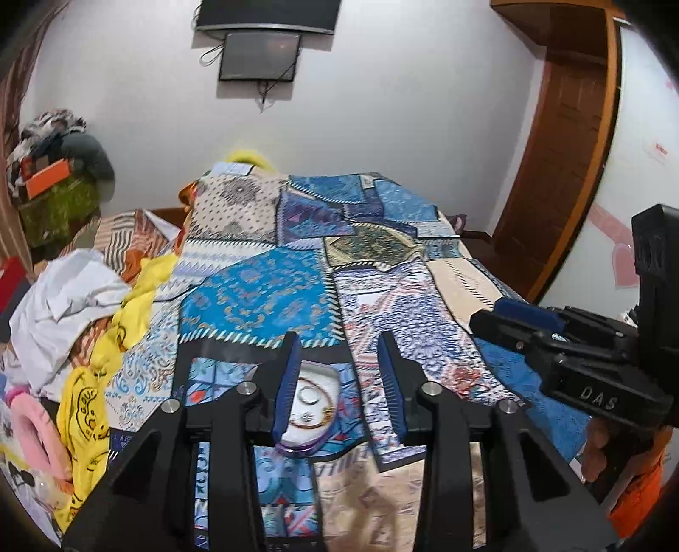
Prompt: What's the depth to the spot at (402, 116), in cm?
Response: I'd estimate 138.6 cm.

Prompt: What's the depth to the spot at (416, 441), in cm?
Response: I'd estimate 6.6 cm.

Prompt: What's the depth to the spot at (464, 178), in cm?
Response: I'd estimate 178.6 cm.

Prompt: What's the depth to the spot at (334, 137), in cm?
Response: I'd estimate 138.8 cm.

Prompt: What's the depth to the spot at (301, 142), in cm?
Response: I'd estimate 136.0 cm.

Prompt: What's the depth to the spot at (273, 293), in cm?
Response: I'd estimate 37.2 cm.

